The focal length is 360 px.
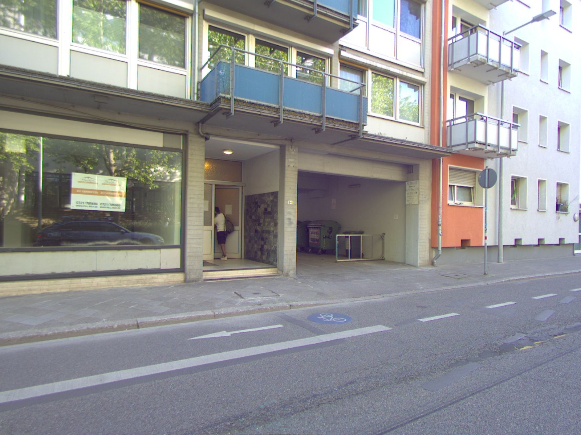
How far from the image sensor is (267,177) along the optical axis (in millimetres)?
10191

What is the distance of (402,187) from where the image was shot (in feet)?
42.1

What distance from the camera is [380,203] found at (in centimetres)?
1383

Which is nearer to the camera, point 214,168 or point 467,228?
point 214,168

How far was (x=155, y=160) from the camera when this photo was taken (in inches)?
381

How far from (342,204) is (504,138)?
636cm

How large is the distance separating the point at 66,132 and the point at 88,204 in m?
1.40

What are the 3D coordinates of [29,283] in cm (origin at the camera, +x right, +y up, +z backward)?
(-492, -120, -664)

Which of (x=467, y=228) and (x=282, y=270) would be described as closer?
(x=282, y=270)

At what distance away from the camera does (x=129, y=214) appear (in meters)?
16.5

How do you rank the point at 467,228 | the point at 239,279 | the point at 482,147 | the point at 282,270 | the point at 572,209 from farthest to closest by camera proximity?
the point at 572,209
the point at 467,228
the point at 482,147
the point at 282,270
the point at 239,279

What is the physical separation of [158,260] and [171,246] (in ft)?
1.35

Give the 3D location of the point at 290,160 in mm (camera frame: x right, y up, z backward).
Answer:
(-7, 1478, -9546)

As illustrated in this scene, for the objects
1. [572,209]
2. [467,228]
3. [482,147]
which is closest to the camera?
[482,147]

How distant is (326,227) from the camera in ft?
50.1

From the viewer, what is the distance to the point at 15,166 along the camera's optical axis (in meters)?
10.6

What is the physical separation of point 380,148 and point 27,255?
925cm

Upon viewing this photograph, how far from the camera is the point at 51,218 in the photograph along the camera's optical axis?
18.4 m

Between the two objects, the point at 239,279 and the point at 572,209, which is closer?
the point at 239,279

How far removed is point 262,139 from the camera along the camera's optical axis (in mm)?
9150

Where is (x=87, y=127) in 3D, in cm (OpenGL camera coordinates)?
(-411, 175, -716)

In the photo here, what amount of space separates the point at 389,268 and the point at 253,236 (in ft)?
14.3

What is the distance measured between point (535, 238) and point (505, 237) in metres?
2.87
